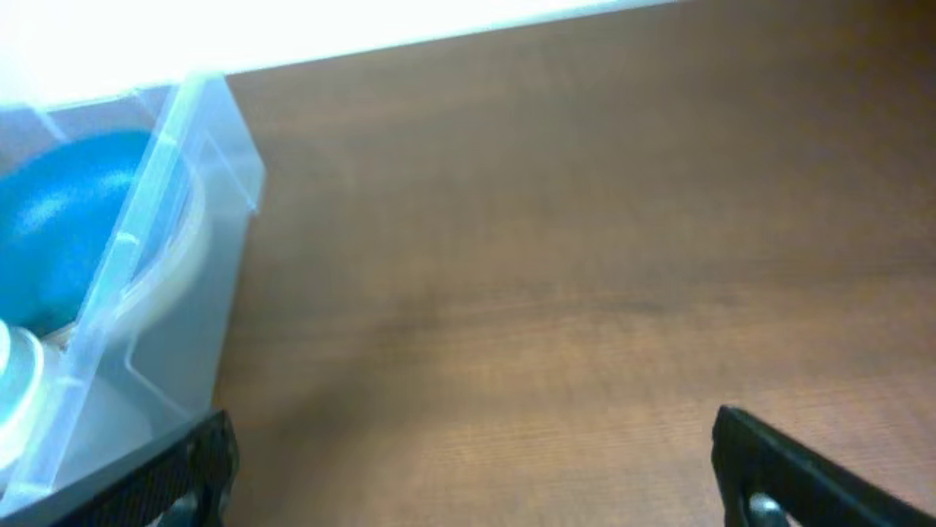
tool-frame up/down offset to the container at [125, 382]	0.088 m down
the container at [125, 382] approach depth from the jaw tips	0.124 m
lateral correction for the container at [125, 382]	left
